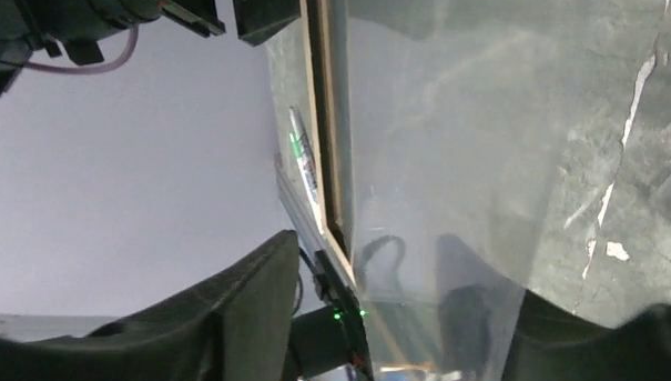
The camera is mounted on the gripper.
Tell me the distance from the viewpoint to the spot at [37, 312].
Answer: Approximately 27.6 in
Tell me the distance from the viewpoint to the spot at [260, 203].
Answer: Approximately 29.4 in
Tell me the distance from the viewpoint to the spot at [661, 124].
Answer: Approximately 4.8 in
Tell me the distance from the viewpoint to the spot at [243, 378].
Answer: Approximately 3.7 in
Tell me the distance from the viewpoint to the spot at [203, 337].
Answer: Approximately 3.0 in
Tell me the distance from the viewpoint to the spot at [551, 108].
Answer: Approximately 6.3 in
